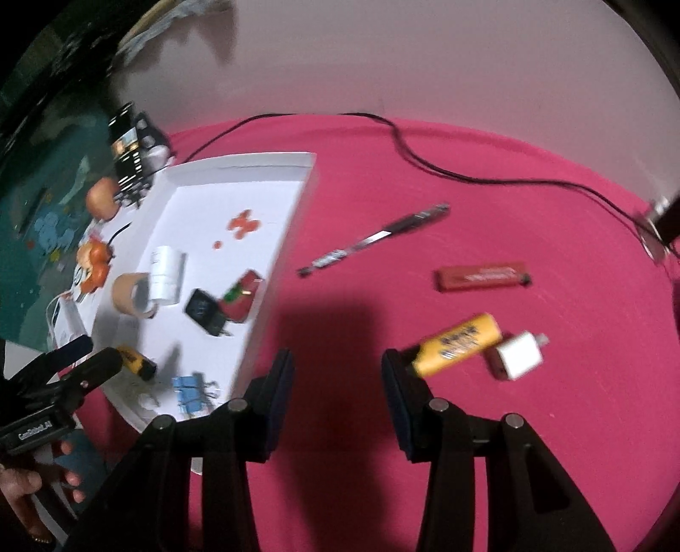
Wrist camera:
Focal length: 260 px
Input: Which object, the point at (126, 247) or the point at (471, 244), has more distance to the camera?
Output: The point at (126, 247)
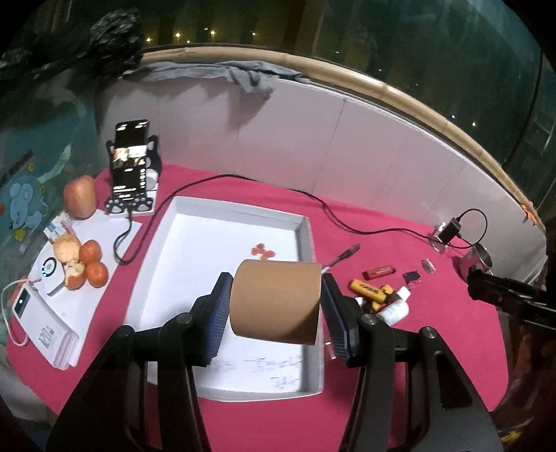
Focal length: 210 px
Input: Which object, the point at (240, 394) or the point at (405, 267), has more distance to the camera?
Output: The point at (405, 267)
